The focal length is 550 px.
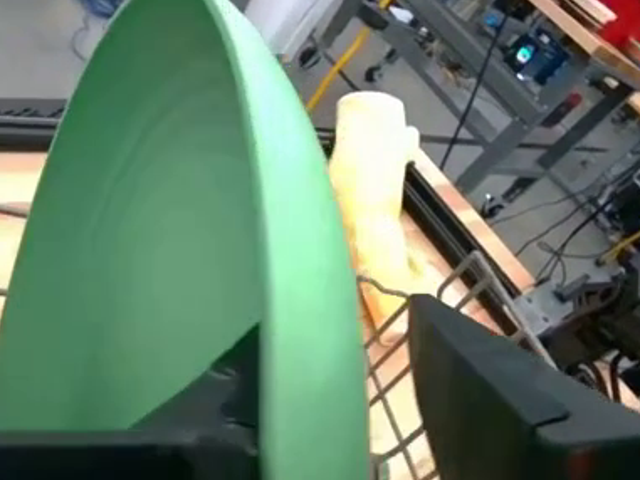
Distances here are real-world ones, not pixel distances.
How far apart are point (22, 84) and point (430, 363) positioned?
85.82 inches

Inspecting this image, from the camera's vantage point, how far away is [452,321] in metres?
0.09

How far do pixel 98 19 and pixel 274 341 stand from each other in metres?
2.77

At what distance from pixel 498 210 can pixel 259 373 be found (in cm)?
321.9

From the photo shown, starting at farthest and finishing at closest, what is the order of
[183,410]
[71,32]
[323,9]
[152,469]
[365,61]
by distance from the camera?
[365,61] → [323,9] → [71,32] → [183,410] → [152,469]

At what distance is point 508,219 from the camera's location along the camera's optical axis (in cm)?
323.5

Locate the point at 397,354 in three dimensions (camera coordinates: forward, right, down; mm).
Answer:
(549, 77, 115)

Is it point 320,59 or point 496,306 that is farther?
point 320,59

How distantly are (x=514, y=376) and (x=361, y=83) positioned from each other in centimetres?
370.1

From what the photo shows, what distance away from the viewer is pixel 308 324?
74 mm

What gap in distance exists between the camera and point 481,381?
7.2 centimetres

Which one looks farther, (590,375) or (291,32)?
(291,32)

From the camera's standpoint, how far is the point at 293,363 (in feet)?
0.23

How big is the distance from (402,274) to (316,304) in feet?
1.66

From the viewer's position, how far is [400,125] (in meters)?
0.82

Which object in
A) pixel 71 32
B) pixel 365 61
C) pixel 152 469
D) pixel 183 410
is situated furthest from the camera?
pixel 365 61

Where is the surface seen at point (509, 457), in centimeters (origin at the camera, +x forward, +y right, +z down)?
(6.5, 2.2, 2.6)

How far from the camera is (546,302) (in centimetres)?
74.1

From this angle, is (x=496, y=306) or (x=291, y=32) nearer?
(x=496, y=306)

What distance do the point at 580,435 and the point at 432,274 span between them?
0.63m

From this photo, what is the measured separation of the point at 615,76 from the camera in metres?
2.36

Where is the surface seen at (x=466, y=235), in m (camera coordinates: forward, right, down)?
(0.780, 0.207, -0.006)

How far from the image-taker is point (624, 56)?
242.2cm
